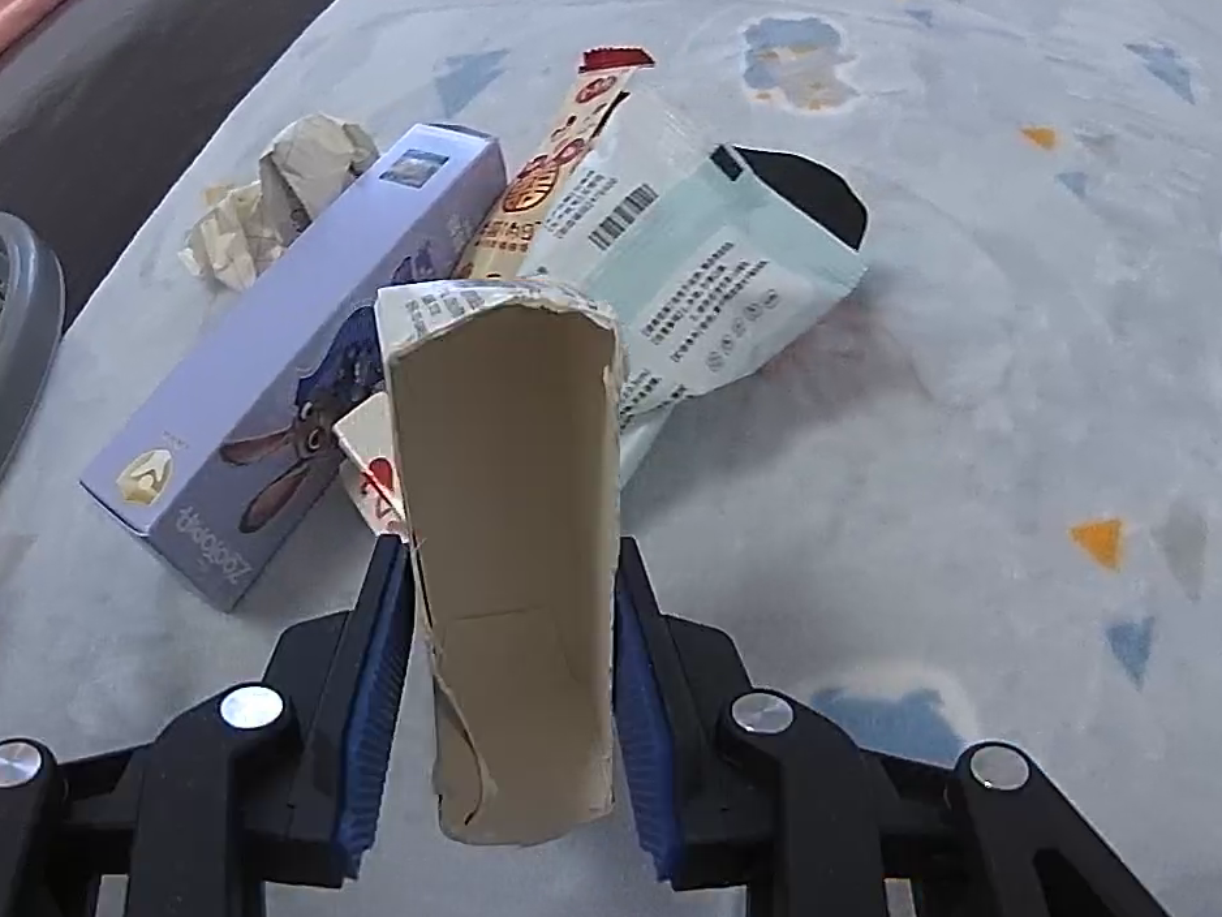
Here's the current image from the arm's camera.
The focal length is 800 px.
**Question:** If this image were projected onto a see-through screen, is the paper seen at (313, 159) on the left or right for viewers behind the screen?
**Answer:** right

**Question:** Would turning the camera left swing it away from or toward the paper seen at (313, 159)?
**Answer:** toward

